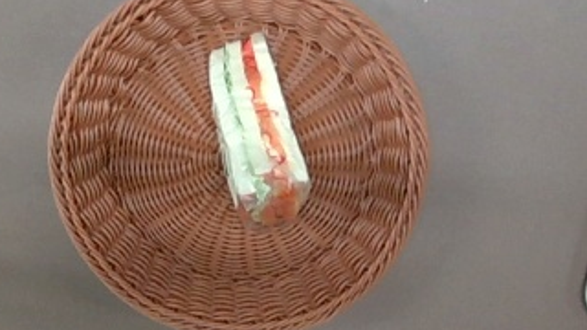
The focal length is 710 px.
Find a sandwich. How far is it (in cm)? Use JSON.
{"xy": [259, 127], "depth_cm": 49.9}
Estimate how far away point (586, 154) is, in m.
0.599
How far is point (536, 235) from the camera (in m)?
0.620
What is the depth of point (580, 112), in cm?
58.9
